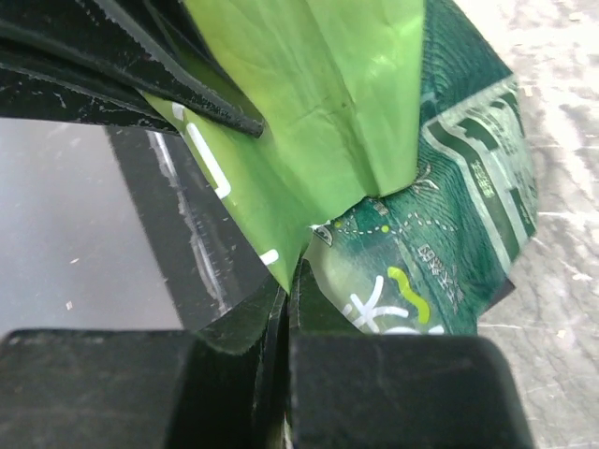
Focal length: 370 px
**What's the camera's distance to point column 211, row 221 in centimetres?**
Depth: 30.8 centimetres.

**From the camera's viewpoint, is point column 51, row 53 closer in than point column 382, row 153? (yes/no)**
Yes.

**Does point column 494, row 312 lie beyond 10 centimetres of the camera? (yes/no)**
Yes.

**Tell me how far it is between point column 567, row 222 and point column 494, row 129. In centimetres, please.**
Around 11.5 centimetres.

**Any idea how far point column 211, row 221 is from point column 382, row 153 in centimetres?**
Just about 20.4 centimetres.

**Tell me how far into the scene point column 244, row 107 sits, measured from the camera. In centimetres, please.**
Approximately 12.1 centimetres.

